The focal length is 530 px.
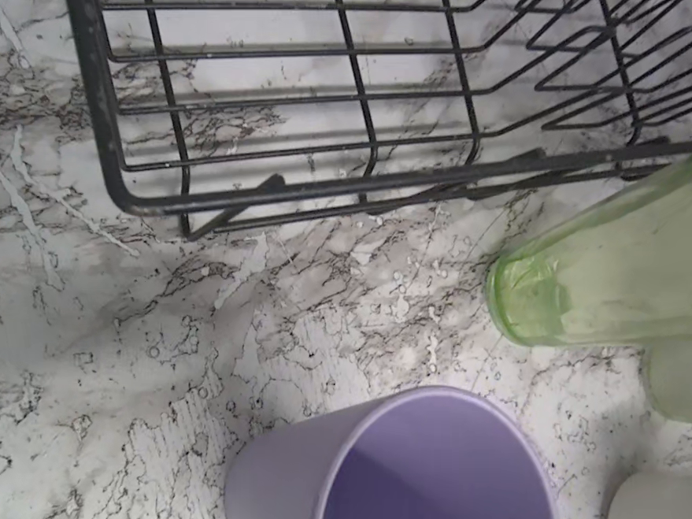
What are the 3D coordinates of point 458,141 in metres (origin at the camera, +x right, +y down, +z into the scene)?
(0.069, -0.069, 0.375)

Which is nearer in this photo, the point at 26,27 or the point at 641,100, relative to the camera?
the point at 26,27

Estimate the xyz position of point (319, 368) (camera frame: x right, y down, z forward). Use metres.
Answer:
(-0.016, 0.056, 0.285)

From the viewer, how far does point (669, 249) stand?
0.252 metres

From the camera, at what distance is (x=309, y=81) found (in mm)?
328

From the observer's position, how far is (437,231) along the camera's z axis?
0.349m

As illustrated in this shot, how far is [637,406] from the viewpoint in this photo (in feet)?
1.305

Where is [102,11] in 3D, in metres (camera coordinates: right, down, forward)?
(-0.128, -0.120, 0.273)

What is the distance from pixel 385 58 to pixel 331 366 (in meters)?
0.189

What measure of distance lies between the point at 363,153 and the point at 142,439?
202 mm

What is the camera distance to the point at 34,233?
0.751 feet

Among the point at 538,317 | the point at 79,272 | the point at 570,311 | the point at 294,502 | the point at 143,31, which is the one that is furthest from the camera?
the point at 538,317

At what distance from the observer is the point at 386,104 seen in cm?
35.2

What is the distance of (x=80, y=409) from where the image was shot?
0.720 ft

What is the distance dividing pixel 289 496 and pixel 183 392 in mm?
111

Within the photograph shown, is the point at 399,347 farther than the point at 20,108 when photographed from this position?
Yes

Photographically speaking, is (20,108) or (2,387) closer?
(2,387)

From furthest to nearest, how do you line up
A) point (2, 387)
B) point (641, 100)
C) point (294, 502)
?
point (641, 100) → point (2, 387) → point (294, 502)

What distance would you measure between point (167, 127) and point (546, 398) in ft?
0.918

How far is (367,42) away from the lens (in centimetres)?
35.6

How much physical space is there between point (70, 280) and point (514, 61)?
1.102ft

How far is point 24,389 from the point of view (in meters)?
0.210

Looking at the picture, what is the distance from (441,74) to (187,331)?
0.237m
